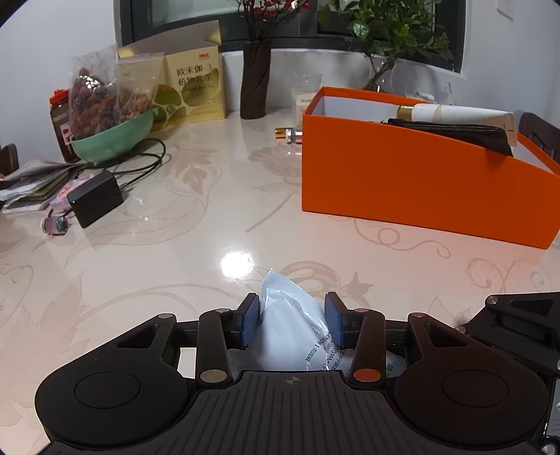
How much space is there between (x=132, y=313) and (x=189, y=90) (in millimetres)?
469

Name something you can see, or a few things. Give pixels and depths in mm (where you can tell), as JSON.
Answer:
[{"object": "dark vase", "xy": [256, 81], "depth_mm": 440}, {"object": "small vial", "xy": [54, 226]}, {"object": "white tube", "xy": [455, 114], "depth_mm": 223}, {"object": "orange box", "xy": [413, 182], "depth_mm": 201}, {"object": "black power adapter", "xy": [95, 200], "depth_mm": 242}, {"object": "black pouch", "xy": [452, 135], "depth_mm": 183}]

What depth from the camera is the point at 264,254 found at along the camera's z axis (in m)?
0.211

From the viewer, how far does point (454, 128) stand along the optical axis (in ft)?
0.586

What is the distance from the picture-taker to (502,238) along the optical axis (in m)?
0.213

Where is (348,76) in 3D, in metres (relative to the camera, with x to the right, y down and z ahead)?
(0.136, -0.372, 0.513)

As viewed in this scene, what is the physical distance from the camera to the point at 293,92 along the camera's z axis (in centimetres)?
46.3

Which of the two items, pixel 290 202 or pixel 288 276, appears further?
pixel 290 202

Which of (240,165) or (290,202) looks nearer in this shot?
(290,202)

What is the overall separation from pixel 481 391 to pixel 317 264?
0.163 m

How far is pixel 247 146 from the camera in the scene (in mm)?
381

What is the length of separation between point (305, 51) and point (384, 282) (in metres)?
0.539

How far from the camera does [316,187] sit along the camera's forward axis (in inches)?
9.02

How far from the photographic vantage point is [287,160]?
13.46 inches

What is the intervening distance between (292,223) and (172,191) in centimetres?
15.7

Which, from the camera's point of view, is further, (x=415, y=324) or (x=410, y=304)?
(x=410, y=304)

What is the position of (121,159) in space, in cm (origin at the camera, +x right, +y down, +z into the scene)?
(-30.0, -13.9, 38.1)

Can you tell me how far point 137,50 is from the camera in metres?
0.384
